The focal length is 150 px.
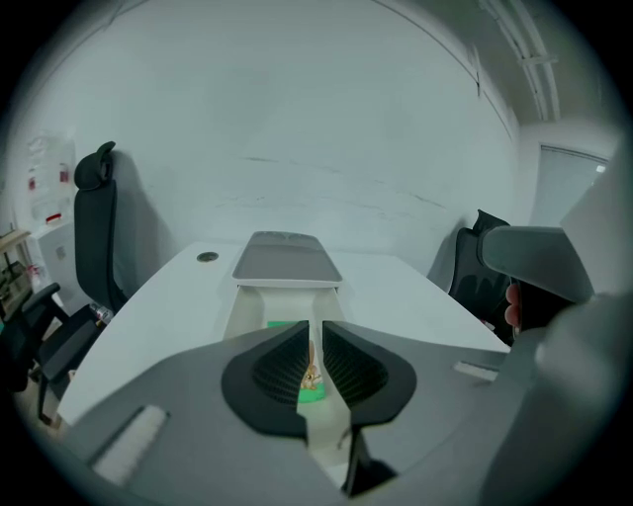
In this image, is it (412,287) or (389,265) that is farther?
(389,265)

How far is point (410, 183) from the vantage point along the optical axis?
589 millimetres

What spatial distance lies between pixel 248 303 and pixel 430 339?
1.320 ft

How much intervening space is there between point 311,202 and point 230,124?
1.296 ft

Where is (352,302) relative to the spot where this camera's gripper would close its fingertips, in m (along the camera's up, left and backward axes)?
(-0.077, -0.082, -0.244)

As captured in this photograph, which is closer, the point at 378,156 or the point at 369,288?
the point at 369,288

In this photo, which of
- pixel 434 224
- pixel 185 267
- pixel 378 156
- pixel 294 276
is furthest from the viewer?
pixel 434 224

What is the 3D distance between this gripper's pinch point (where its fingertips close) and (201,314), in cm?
27.7

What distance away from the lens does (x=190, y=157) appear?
14.62 inches

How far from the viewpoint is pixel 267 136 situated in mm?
412

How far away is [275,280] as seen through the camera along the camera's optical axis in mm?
237

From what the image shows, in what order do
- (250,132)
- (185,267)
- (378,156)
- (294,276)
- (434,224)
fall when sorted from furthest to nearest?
(434,224), (378,156), (250,132), (185,267), (294,276)

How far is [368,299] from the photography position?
0.372 metres

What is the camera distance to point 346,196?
555mm

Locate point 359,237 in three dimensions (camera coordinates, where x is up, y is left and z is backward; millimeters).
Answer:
(57, -189, -641)

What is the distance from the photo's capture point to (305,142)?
0.446 m

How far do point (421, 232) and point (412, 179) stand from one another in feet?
0.985

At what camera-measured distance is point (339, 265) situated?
0.520m

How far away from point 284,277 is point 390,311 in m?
0.279

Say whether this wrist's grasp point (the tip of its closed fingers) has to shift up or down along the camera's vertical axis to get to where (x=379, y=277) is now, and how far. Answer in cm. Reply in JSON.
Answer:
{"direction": "down", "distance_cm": 3.8}

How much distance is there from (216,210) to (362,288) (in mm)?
560

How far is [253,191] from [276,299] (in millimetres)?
382

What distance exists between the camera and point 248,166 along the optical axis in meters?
0.439

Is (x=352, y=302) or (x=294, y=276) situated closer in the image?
(x=294, y=276)

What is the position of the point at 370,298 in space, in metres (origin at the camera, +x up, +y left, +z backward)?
(-0.130, -0.144, -0.376)

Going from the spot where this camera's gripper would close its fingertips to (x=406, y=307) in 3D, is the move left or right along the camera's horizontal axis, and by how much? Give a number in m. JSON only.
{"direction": "right", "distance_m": 0.238}

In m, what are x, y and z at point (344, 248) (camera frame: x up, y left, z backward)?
(0.009, -0.124, -0.646)
